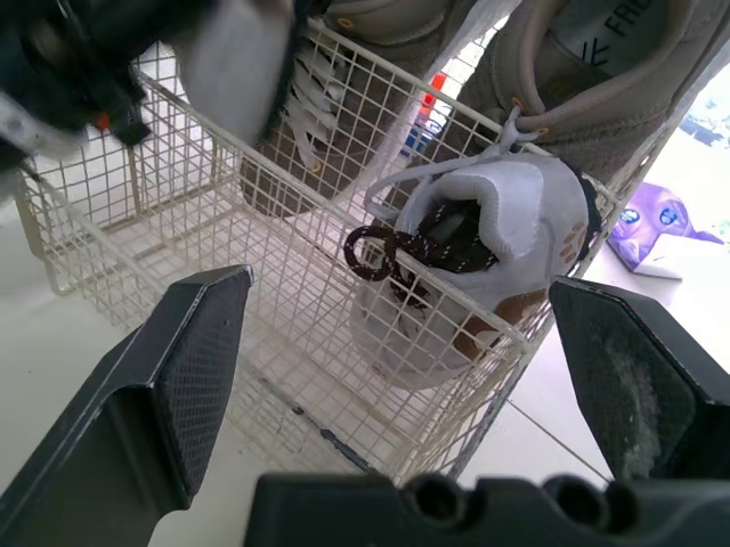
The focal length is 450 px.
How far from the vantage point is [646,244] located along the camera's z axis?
461 mm

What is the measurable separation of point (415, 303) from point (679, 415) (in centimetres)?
11.8

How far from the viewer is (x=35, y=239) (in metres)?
0.283

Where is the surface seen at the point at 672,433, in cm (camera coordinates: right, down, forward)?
(4.3, 2.3, 6.3)

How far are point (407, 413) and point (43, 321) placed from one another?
0.230m

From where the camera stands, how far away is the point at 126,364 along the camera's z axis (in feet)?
0.204

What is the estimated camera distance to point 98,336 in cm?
26.9

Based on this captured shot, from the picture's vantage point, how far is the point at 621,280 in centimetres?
44.5

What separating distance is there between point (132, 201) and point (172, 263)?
73 mm

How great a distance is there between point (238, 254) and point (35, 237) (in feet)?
0.429

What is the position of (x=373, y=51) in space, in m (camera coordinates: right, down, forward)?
(0.003, -0.106, 0.213)

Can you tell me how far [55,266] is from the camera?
29.0 cm

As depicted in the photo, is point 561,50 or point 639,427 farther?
point 561,50

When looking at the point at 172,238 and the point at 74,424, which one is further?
the point at 172,238

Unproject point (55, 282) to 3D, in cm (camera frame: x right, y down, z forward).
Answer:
(-20.2, 0.6, 28.6)

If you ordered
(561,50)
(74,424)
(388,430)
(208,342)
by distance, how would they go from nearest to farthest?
(74,424) < (208,342) < (561,50) < (388,430)

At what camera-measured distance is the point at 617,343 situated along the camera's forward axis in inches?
2.98

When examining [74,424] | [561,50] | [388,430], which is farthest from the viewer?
[388,430]

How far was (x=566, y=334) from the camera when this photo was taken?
9.3 cm

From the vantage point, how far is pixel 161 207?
0.356 meters

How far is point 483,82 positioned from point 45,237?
0.283 meters

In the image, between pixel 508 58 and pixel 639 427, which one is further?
pixel 508 58
